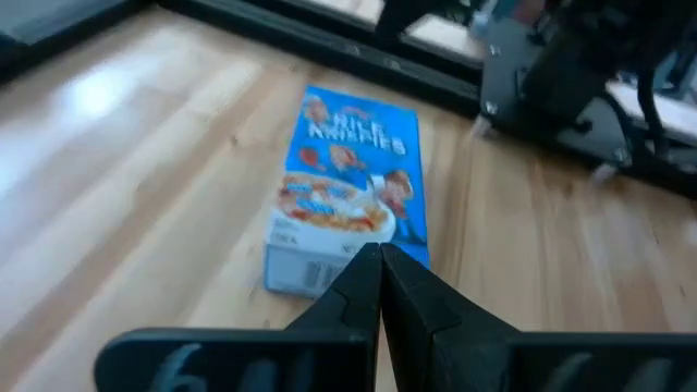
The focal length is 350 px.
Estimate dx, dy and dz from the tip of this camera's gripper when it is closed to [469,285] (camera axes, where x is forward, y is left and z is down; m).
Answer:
(0.075, -0.053, 0.027)

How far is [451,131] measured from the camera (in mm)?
264

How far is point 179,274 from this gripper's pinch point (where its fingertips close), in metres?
0.101

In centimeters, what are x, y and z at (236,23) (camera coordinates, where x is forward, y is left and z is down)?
(28.8, 9.3, -14.4)

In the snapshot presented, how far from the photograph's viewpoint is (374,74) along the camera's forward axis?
0.280 meters

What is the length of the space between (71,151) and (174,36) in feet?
0.425

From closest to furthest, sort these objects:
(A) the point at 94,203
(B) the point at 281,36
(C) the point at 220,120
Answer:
(A) the point at 94,203, (C) the point at 220,120, (B) the point at 281,36

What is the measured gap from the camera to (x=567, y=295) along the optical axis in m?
0.193

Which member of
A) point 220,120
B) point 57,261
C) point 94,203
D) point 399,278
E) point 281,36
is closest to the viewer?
point 399,278

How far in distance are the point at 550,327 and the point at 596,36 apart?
19.6cm

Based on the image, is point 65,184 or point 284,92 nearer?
point 65,184

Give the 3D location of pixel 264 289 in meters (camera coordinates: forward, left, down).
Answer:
(0.159, 0.039, 0.041)

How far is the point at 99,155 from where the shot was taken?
0.623 ft

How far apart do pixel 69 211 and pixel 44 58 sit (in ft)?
0.436

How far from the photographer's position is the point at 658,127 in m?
0.274

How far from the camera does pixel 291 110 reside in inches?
9.57

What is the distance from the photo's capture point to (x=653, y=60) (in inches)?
8.98

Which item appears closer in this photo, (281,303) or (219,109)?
(281,303)

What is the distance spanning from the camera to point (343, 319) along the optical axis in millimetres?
61

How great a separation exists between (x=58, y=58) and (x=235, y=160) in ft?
0.480

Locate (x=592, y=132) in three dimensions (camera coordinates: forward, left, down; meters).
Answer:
(0.270, -0.187, -0.051)

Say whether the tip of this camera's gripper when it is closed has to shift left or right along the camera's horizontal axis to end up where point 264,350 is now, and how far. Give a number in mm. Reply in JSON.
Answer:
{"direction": "left", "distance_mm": 18}

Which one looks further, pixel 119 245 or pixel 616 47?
pixel 616 47

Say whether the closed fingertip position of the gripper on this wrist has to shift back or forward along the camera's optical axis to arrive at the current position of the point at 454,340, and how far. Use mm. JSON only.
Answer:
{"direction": "back", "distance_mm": 56}

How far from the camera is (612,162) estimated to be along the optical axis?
256mm

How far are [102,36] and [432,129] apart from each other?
0.816 ft

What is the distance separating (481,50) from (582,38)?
0.332 feet
